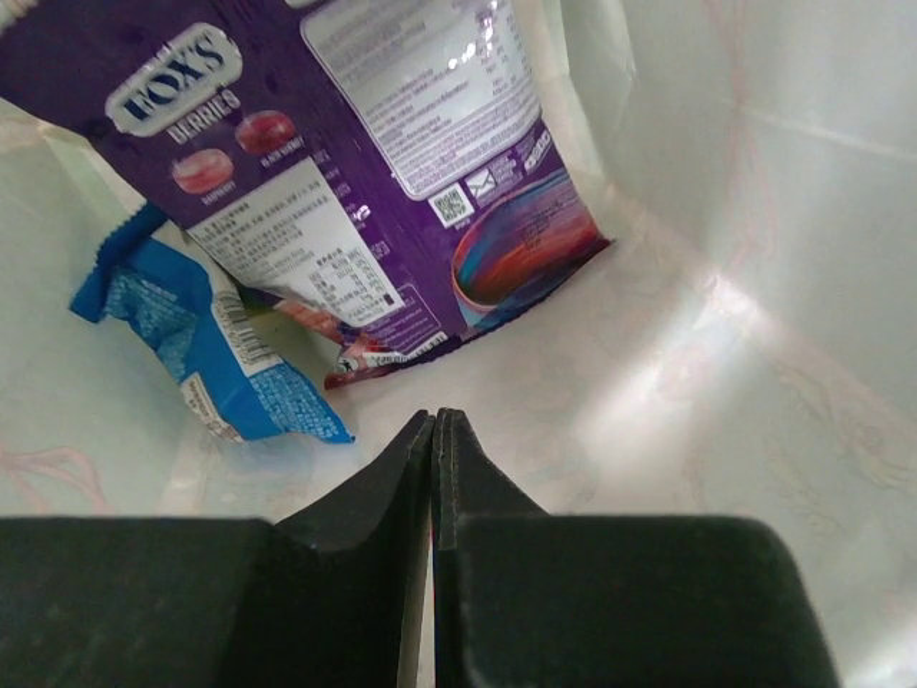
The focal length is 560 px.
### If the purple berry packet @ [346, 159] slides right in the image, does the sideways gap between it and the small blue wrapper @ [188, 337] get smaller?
No.

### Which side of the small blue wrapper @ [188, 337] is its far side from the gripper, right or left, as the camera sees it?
Left.

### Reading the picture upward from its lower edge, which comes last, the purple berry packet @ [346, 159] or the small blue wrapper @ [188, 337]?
The purple berry packet.

